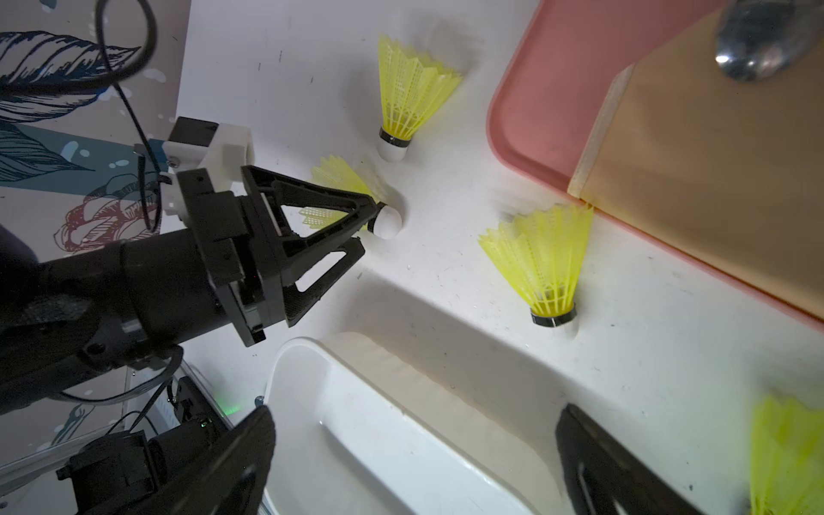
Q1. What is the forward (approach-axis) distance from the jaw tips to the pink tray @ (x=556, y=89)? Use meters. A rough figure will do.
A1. 0.15

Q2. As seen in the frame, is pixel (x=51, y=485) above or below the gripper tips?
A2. below

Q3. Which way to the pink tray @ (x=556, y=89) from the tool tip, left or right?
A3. right

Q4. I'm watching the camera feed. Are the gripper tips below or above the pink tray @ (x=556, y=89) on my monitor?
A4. below

